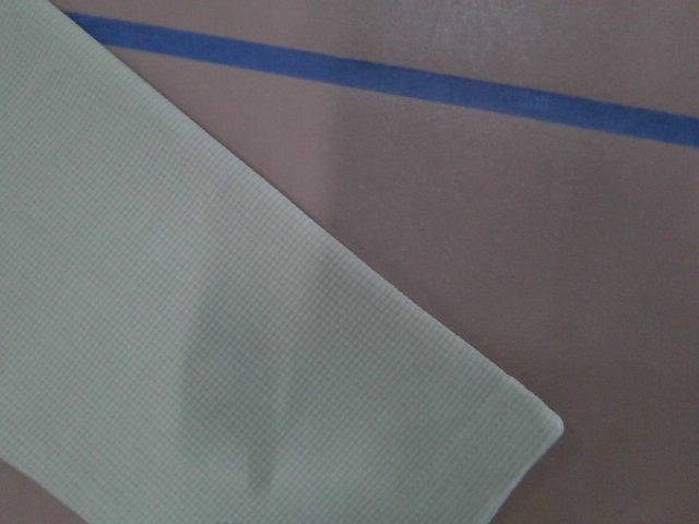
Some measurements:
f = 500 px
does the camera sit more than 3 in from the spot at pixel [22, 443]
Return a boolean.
True
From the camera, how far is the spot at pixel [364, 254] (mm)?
176
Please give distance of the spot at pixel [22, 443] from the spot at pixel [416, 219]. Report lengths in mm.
161
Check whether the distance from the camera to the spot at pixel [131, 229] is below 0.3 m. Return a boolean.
True
